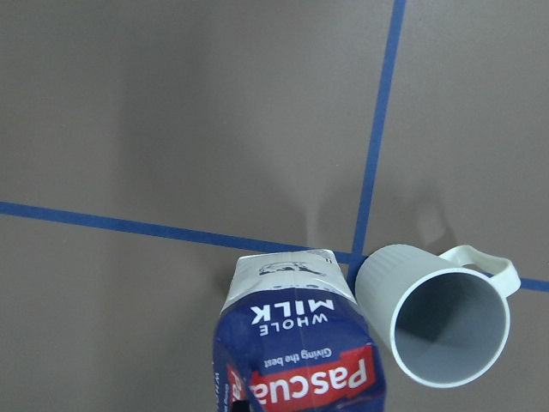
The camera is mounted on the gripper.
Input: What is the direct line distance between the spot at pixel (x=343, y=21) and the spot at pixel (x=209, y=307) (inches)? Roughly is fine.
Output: Somewhere around 10 inches.
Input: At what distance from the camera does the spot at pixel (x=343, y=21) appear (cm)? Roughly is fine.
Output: Looks like 33 centimeters.
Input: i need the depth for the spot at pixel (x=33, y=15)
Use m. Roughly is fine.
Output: Roughly 0.31 meters from the viewpoint.
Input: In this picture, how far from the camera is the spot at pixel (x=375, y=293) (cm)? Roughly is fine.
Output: The depth is 30 centimeters.
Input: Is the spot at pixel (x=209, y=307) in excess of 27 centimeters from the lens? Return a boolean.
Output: true
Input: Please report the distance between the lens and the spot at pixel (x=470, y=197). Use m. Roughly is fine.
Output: The spot at pixel (x=470, y=197) sits about 0.36 meters away.
